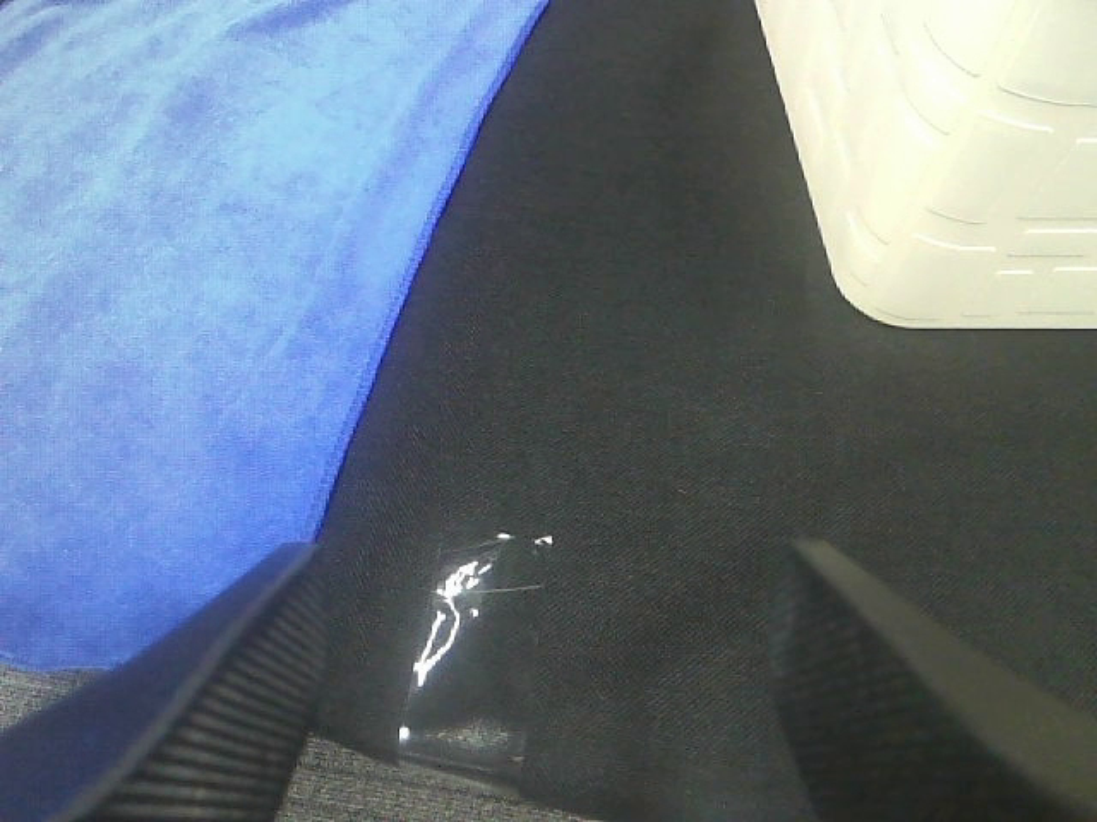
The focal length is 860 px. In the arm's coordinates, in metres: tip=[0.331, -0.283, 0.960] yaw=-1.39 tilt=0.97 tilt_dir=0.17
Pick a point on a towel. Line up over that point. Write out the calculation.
Towel: pixel (191, 290)
Going straight down, the gripper lands: below the image
Gap right in the image ≈ -0.162 m
Gap up in the image ≈ 0.228 m
Image right, in the arm's axes = (cos(yaw), sin(yaw)) = (cos(-1.39), sin(-1.39)) = (0.180, -0.984)
Image up, in the arm's axes = (-sin(yaw), cos(yaw)) = (0.984, 0.180)
Move = gap right · image right + gap up · image up = -0.162 · (0.180, -0.984) + 0.228 · (0.984, 0.180) = (0.195, 0.200) m
Goal = tip + move = (0.331, -0.283) + (0.195, 0.200) = (0.526, -0.083) m
Length of the move = √(0.195² + 0.200²) = 0.279 m
Lined up before the move (within 0.02 m)? 0.279 ≥ 0.02, so no
